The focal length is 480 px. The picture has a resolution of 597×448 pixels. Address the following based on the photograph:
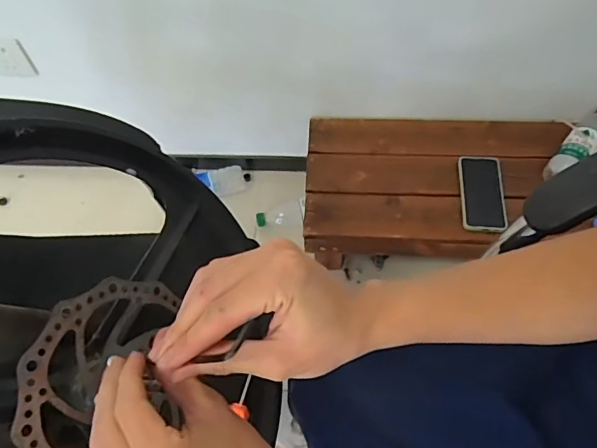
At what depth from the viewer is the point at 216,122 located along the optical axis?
1118 mm

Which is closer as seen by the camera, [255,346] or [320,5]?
[255,346]

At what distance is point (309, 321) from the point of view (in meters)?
0.268

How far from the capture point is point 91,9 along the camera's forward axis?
895 millimetres

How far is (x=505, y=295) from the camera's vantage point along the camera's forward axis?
31.1cm

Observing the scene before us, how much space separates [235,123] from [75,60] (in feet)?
1.148

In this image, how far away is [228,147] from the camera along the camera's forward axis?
1.164m

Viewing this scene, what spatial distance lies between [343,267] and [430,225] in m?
0.239

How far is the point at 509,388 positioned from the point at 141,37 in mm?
896

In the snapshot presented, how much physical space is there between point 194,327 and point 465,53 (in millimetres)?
857

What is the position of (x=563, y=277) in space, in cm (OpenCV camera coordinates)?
(17.4, 3.5, 31.0)

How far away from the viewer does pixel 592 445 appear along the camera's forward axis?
0.347 meters

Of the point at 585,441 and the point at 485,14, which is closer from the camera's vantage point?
the point at 585,441

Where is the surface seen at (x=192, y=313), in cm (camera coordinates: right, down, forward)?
(-5.9, 5.0, 27.0)

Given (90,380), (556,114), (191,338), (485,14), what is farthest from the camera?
(556,114)

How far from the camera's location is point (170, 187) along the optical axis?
458mm

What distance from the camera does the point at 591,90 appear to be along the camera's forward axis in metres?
0.932

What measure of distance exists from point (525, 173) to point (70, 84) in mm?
939

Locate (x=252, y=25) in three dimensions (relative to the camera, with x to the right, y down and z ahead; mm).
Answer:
(-90, -388, 937)

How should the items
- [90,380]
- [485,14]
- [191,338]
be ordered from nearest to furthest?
[191,338] → [90,380] → [485,14]

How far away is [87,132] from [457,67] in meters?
0.789

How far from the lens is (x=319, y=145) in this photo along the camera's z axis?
3.316 ft

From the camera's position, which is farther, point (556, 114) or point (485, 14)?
point (556, 114)
